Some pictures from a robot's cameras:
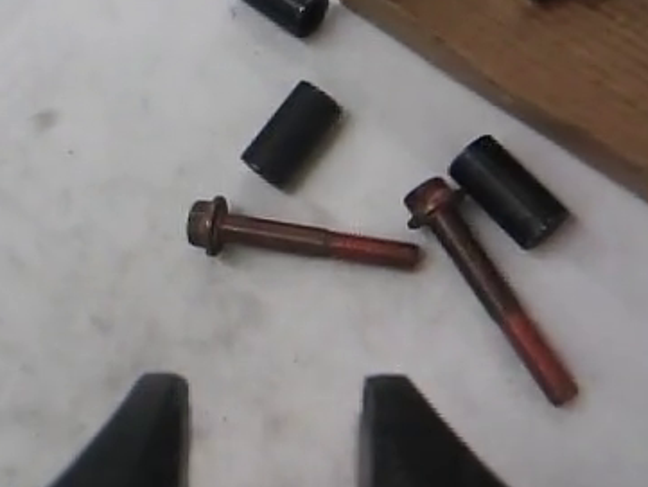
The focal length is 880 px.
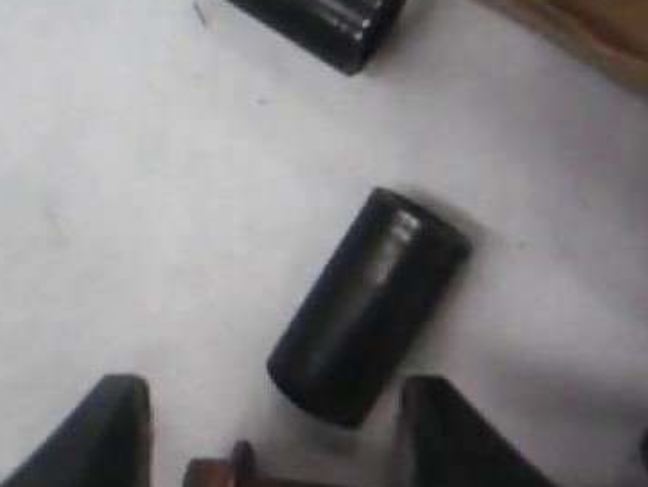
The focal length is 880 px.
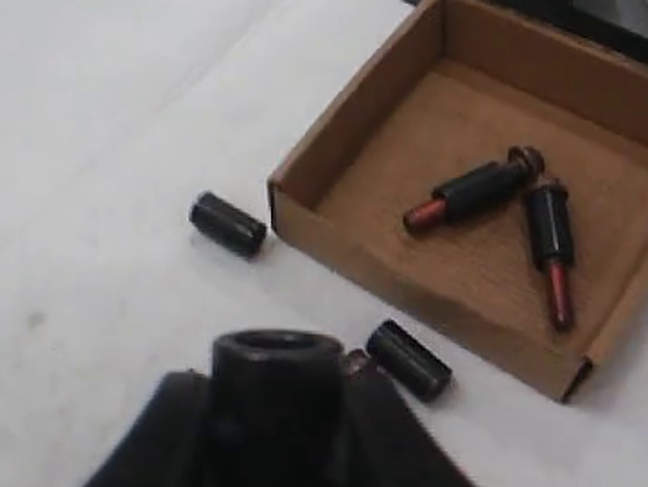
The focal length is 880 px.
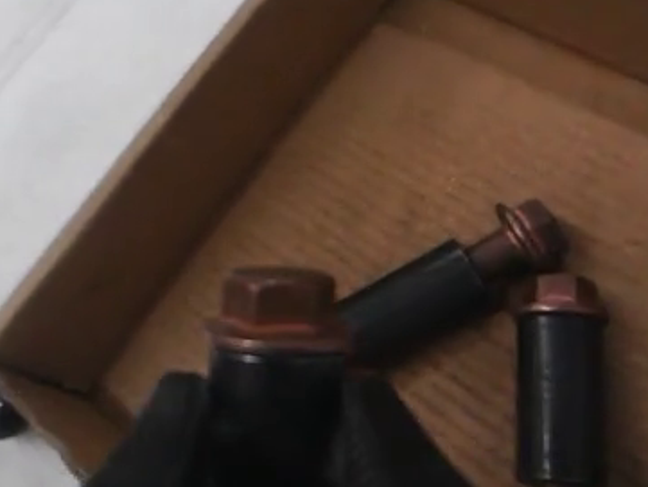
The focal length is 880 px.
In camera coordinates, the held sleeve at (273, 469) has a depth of 0.109 m.
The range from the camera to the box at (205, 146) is 0.230 m.
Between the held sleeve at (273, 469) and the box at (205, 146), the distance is 0.134 m.
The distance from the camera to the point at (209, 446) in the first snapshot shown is 0.280 m.
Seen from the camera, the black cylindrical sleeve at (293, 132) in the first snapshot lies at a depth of 0.279 m.
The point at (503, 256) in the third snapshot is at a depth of 0.410 m.
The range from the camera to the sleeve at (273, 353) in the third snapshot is 0.107 m.
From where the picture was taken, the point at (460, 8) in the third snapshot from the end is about 0.141 m away.
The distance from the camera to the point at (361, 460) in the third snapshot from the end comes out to 0.151 m.
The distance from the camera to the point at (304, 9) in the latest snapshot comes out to 0.235 m.
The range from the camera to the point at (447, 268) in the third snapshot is 0.406 m.
